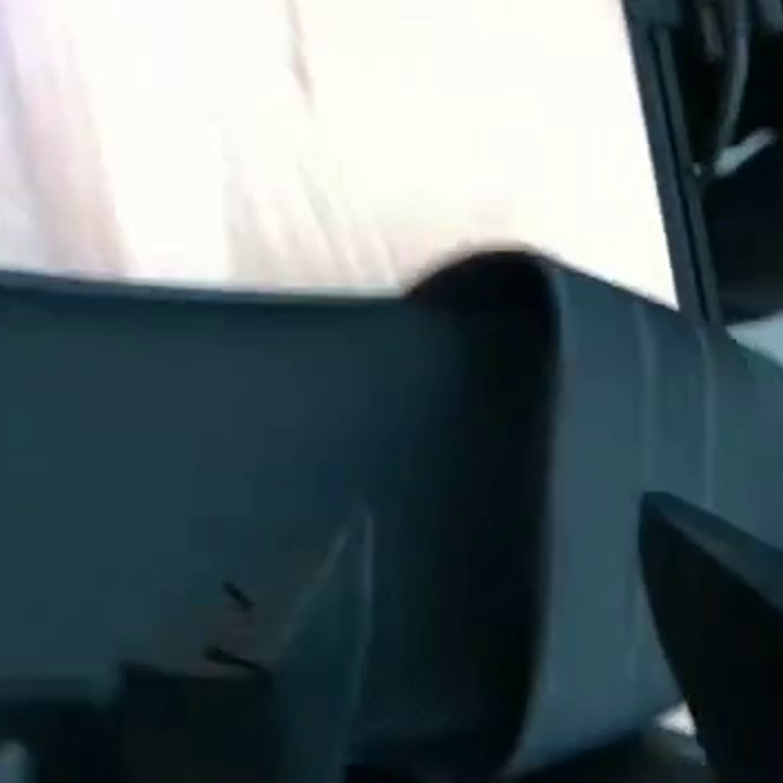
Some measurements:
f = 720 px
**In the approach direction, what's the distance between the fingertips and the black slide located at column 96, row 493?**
29 millimetres

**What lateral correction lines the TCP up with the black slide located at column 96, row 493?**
78 millimetres left

